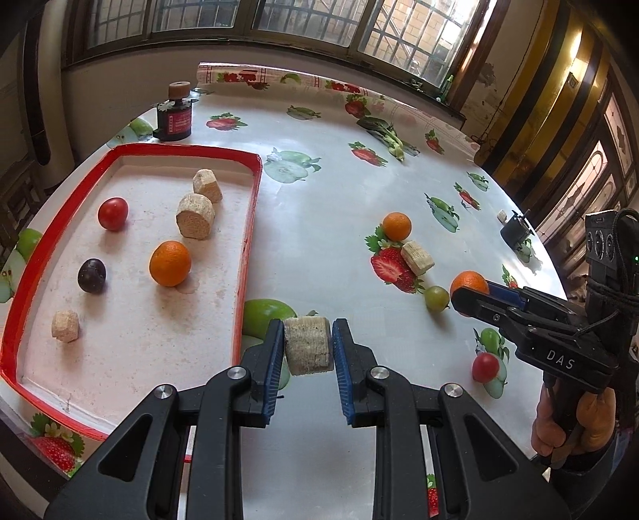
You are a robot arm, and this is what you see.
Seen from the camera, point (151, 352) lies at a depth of 14.0 cm.
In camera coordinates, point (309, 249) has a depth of 23.9 cm.
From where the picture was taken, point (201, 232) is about 20.2 cm away.
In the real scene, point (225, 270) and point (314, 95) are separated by 52.6 cm, point to point.
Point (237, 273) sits 20.0 cm from the camera.
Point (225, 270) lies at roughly 19.8 cm from the camera.
